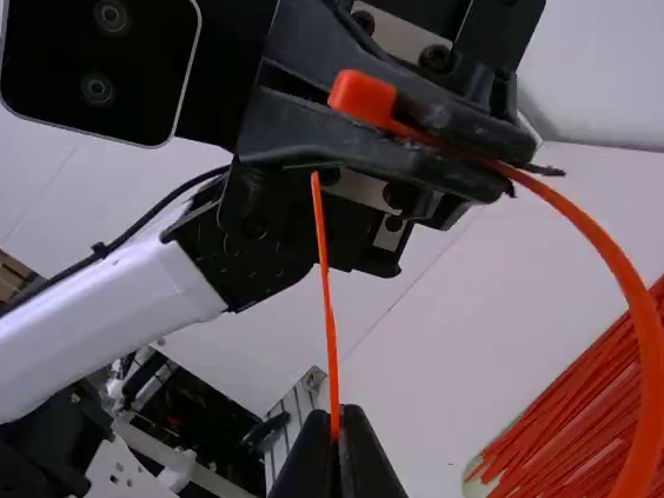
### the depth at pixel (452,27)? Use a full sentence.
The estimated depth of pixel (452,27) from the camera is 0.134 meters.

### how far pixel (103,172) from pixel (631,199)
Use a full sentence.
The straight-line distance between pixel (103,172) and pixel (631,199) is 0.781 meters.

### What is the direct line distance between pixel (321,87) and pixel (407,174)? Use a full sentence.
Measured in 3D, the distance from pixel (321,87) to pixel (407,174) is 0.037 meters.

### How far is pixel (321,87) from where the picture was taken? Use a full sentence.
The distance between the camera and pixel (321,87) comes out to 0.093 meters.

